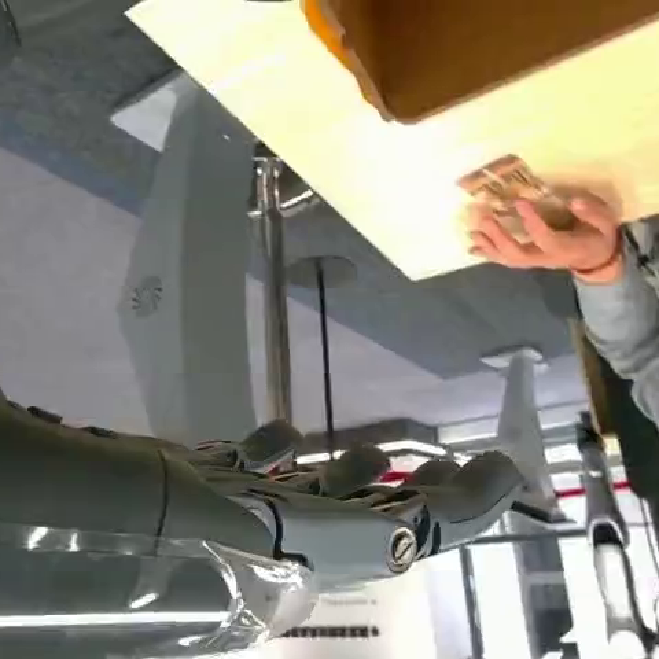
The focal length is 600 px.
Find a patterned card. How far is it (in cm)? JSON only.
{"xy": [500, 183], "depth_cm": 49.9}
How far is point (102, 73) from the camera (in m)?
1.298
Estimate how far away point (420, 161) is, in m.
0.460
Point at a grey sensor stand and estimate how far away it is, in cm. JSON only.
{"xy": [183, 310], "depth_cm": 116.5}
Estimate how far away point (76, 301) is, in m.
2.385
